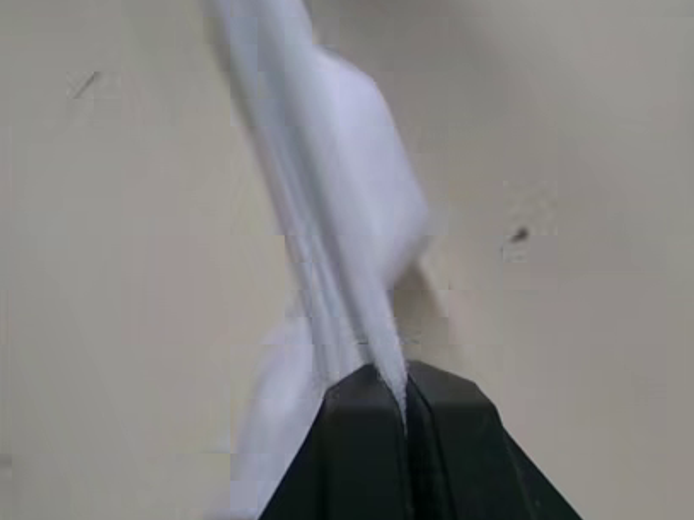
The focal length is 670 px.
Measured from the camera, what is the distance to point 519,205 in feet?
0.702

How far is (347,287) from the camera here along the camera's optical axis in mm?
101

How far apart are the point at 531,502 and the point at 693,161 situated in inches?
7.90

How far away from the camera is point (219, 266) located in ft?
0.637

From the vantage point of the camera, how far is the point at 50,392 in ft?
0.560

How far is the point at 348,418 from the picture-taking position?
0.073 m

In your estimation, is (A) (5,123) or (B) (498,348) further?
(A) (5,123)

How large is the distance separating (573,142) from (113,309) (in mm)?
159

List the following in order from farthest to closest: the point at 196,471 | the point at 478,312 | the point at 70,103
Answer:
the point at 70,103 → the point at 478,312 → the point at 196,471

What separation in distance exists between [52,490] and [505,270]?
0.137 m

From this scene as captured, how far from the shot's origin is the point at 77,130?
22.1 cm

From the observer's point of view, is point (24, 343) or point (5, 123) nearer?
point (24, 343)

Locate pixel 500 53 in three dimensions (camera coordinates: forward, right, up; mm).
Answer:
(253, 57, 76)

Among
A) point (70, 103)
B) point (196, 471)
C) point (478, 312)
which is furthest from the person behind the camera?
point (70, 103)

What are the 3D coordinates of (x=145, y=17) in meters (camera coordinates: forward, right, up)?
(0.254, -0.075, 0.090)

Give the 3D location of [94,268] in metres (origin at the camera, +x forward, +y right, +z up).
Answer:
(0.192, -0.073, -0.003)

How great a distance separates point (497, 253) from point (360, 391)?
0.431 feet

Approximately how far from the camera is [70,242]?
0.197 m

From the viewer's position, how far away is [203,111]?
8.98 inches

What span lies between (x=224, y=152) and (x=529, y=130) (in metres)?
0.103

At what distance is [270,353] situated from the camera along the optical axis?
17.9 centimetres
